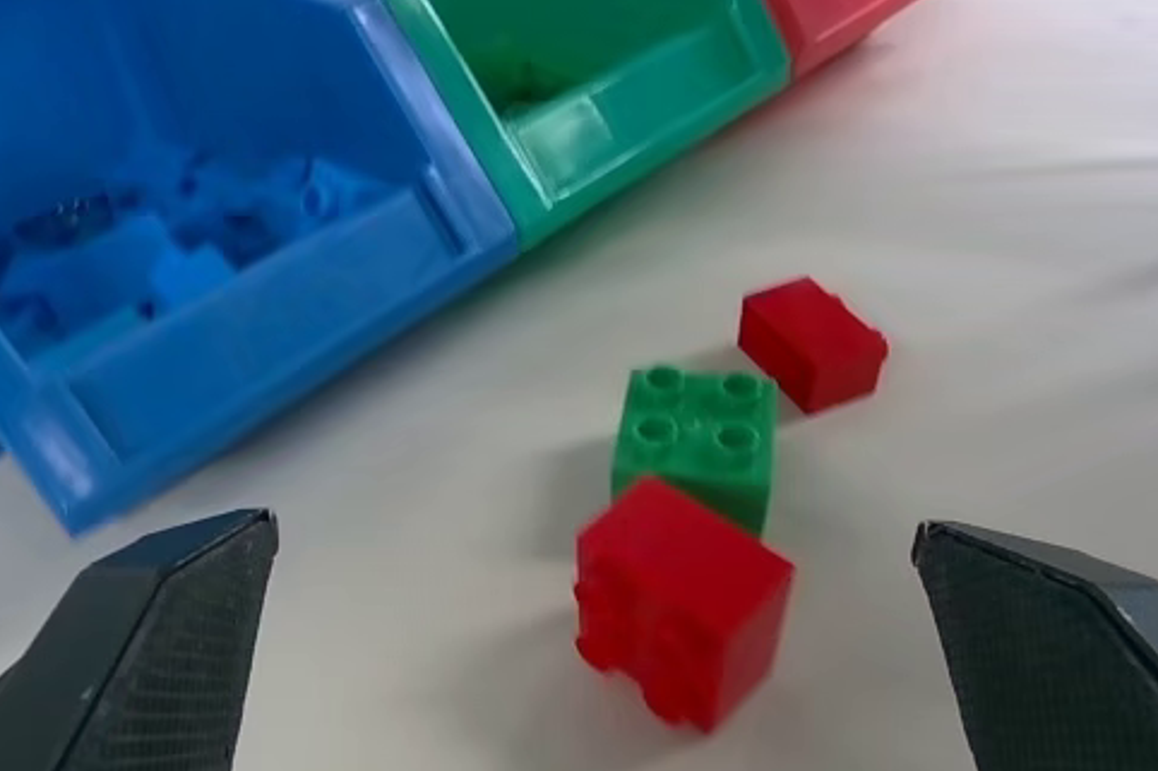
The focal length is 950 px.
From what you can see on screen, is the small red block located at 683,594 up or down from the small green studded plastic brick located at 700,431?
Down

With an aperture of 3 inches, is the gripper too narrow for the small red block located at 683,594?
No

